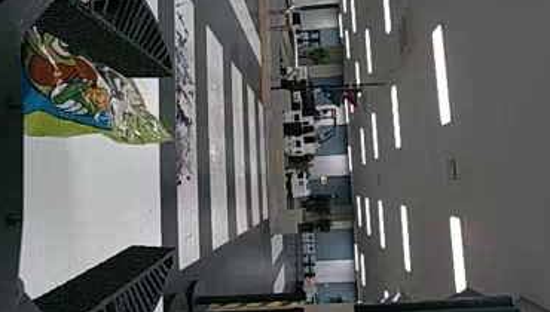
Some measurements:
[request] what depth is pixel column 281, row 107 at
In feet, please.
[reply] 22.9
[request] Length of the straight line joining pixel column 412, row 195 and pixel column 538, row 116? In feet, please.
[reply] 11.5
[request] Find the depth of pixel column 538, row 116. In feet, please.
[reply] 7.5
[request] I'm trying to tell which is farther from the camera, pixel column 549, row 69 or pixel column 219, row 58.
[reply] pixel column 219, row 58
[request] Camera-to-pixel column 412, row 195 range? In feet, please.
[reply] 18.4
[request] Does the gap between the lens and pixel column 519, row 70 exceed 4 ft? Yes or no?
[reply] yes
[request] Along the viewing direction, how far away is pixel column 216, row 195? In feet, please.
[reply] 10.8
